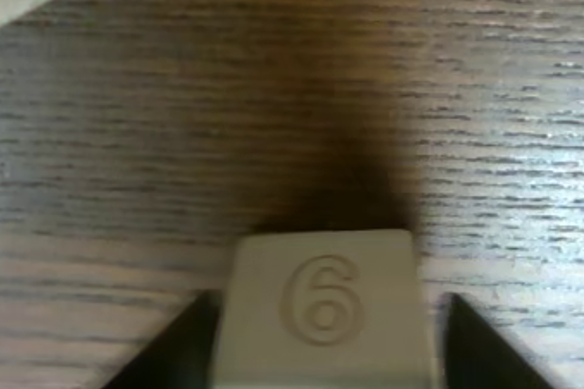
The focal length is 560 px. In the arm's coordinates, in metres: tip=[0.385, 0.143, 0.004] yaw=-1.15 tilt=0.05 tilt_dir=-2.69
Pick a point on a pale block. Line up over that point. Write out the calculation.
Pale block: at (323, 351)
Spot straight below the gripper: (327, 271)
Gap right in the picture: about 0.000 m
Gap up in the picture: about 0.011 m, ignoring height (the point only appears below the landing spot because of the viewpoint)
Picture right, in the arm's axes = (cos(yaw), sin(yaw)) = (cos(-1.15), sin(-1.15)) = (0.408, -0.913)
Picture up, in the arm's axes = (-sin(yaw), cos(yaw)) = (0.913, 0.408)
Move = gap right * picture right + gap up * picture up = 0.000 * (0.408, -0.913) + 0.011 * (0.913, 0.408) = (0.010, 0.004) m
Goal = tip + move = (0.385, 0.143) + (0.010, 0.004) = (0.395, 0.147) m
Distance to move = sqrt(0.010^2 + 0.004^2) = 0.011 m
Lined up before moving (within 0.02 m)? 0.011 < 0.02, so yes
